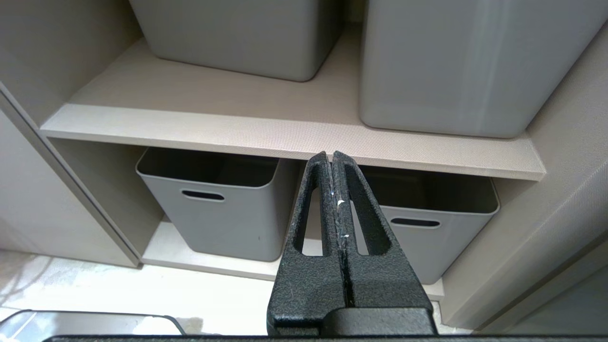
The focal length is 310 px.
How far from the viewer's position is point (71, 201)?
533 millimetres

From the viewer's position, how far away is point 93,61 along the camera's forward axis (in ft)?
1.719

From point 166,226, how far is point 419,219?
0.609 meters

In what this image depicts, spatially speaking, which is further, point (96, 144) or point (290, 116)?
point (96, 144)

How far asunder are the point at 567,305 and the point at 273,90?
0.583 meters

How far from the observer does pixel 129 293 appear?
691mm

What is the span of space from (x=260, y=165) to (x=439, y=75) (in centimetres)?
54.4

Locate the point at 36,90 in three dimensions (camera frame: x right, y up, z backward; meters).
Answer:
(-0.380, 0.113, -0.428)

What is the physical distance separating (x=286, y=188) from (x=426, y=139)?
27.5 centimetres

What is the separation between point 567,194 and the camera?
0.368 m

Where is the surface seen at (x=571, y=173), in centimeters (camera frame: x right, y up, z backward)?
(32.0, -0.5, -36.2)

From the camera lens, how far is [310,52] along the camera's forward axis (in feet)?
1.561

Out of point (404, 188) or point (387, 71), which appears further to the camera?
point (404, 188)

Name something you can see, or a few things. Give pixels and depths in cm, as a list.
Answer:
- storage tubs (213, 213): 57.6 cm

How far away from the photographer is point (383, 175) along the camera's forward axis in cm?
83.1

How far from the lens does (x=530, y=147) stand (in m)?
0.418

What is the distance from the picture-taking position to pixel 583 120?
1.136 feet
